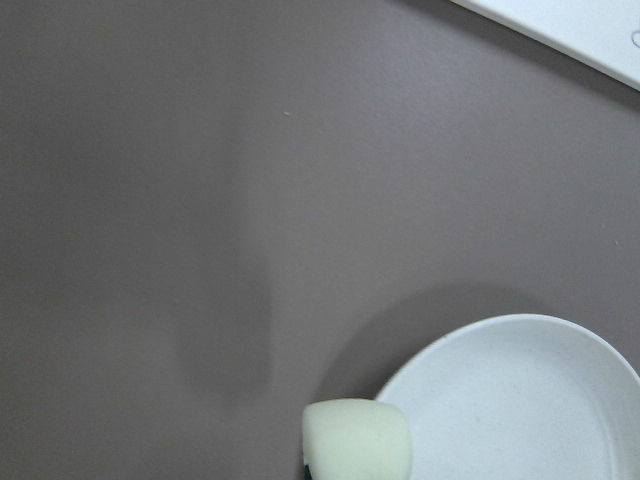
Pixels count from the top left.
Give a pixel on a plate, and its distance along the optical axis in inches.
=> (520, 400), 10.0 in
